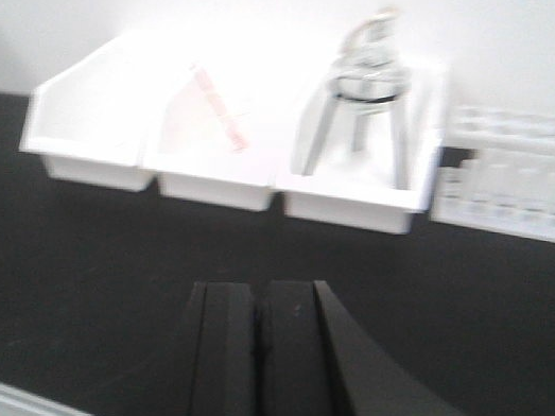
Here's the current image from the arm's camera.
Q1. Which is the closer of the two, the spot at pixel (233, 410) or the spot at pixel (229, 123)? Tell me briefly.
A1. I'd say the spot at pixel (233, 410).

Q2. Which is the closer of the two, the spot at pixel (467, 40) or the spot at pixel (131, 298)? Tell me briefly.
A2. I'd say the spot at pixel (131, 298).

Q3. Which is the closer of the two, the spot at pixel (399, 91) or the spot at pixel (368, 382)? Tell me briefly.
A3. I'd say the spot at pixel (368, 382).

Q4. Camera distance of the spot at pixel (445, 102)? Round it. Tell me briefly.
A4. It's 69 centimeters away.

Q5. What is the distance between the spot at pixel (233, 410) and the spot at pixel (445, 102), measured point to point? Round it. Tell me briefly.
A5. roughly 67 centimeters

